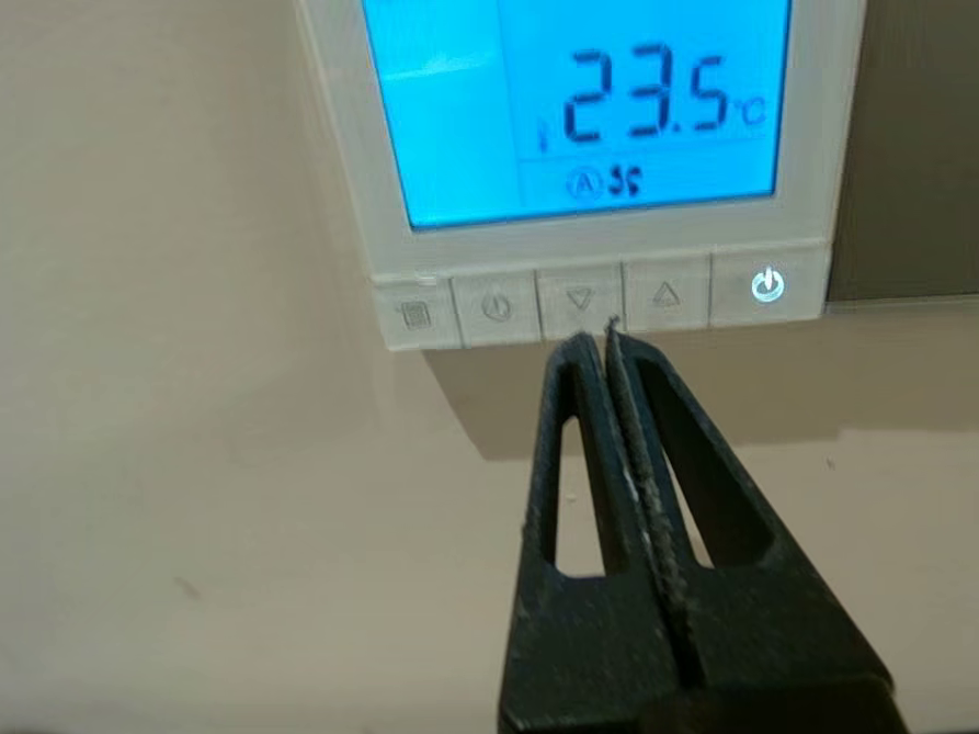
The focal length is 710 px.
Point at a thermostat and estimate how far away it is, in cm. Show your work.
Pixel: (591, 142)
Edges: (345, 173), (840, 173)
Span in the image = 840 - 345 = 495 px
Physical span: about 8.7 cm
Distance = focal length * physical span / span in the image = 710 * 8.7 / 495 = 12.5 cm
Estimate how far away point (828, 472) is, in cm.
18.2
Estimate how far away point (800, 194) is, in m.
0.124
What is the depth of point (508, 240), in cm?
13.3
